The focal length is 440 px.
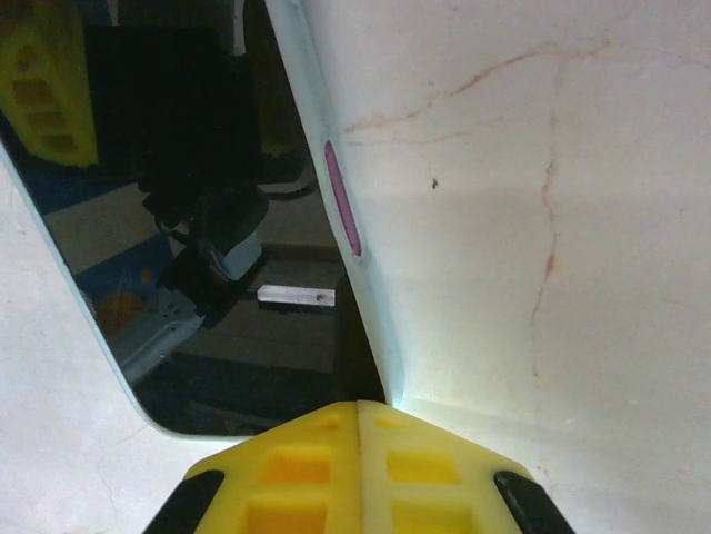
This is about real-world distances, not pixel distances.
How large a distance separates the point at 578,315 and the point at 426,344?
29mm

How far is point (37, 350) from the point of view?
0.447ft

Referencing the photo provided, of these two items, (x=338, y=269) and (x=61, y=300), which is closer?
(x=338, y=269)

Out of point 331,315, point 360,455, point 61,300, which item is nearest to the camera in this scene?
point 360,455

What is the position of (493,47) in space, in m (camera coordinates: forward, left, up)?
(0.068, -0.022, 0.034)

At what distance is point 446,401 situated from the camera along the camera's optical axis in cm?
9.4

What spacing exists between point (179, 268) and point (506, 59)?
0.078 meters

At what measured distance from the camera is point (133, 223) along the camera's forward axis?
0.324 feet

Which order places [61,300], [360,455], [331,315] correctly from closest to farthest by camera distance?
[360,455]
[331,315]
[61,300]

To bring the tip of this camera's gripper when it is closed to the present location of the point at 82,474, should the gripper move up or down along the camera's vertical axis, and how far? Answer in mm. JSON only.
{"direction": "down", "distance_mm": 41}

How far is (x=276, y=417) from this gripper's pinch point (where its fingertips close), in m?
0.023

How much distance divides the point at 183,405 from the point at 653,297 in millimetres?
108

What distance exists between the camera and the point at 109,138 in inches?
3.63

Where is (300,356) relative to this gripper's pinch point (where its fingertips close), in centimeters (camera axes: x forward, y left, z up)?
(0.4, 1.3, 1.4)

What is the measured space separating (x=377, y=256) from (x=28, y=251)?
0.331 ft

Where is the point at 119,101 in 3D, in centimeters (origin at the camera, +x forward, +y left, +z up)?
(8.8, 4.8, 3.4)

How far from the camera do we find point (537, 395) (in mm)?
87

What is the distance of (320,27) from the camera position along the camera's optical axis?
0.245 ft

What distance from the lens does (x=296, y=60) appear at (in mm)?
76

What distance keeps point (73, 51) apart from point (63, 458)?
0.459 feet

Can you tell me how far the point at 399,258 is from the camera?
86 mm

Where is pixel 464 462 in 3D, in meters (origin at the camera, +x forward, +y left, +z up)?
(0.067, -0.017, -0.030)

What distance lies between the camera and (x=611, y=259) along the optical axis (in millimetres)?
73

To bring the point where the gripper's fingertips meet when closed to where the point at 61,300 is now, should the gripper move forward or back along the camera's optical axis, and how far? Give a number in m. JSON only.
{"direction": "forward", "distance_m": 0.030}

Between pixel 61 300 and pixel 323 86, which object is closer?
pixel 323 86

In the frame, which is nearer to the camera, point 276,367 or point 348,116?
point 348,116

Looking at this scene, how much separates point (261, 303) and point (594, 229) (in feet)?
0.219
